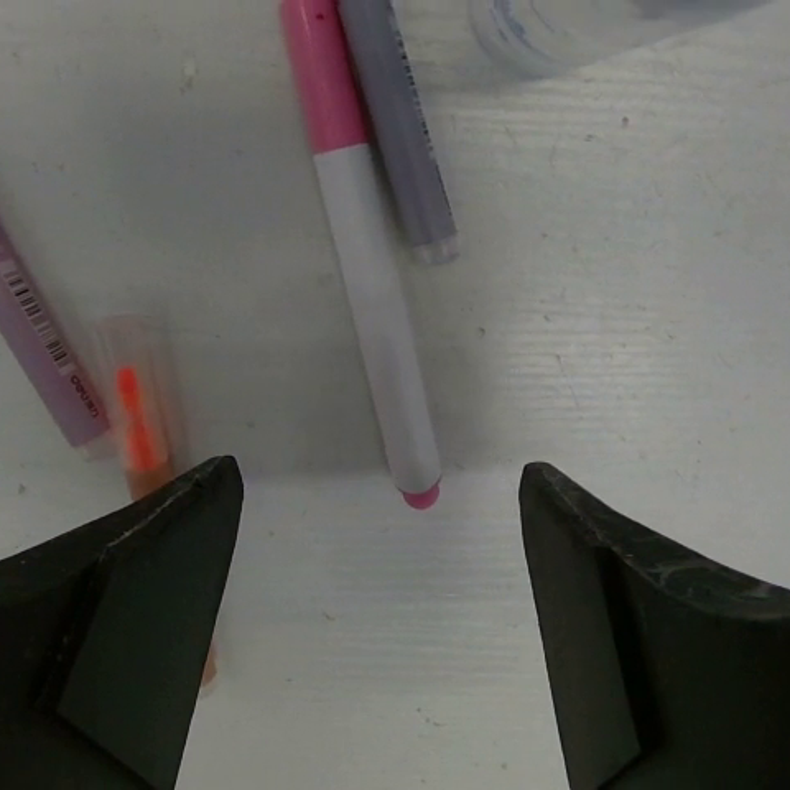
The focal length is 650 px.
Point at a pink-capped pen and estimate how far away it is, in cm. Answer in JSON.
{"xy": [338, 130], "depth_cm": 13.9}
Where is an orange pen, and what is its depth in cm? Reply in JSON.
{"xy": [140, 410], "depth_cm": 16.3}
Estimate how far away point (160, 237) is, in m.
0.15
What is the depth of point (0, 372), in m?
0.16
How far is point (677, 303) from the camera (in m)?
0.16
